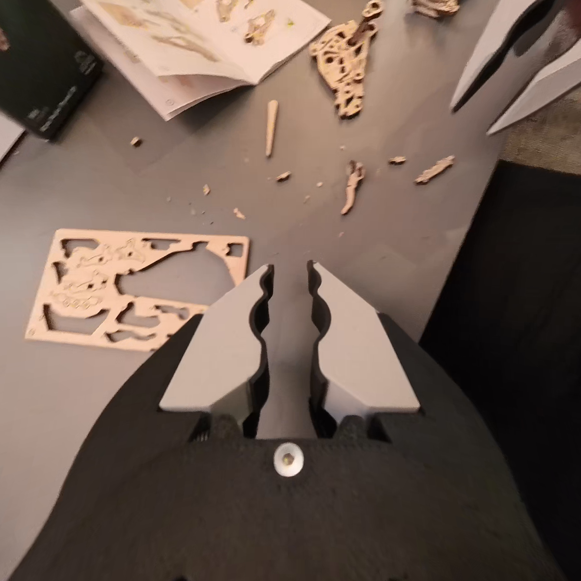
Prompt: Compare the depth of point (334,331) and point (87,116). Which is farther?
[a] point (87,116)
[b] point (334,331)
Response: a

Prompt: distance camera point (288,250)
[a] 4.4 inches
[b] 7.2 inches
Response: b

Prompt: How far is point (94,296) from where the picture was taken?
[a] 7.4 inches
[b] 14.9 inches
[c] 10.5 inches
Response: a

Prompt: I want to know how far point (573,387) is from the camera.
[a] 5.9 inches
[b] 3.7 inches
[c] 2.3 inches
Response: a

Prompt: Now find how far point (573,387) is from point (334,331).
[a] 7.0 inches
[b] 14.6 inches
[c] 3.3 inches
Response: a

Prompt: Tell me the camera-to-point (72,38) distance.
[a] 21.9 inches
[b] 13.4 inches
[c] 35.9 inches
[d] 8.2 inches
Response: d

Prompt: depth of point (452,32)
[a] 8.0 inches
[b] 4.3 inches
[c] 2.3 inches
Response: a

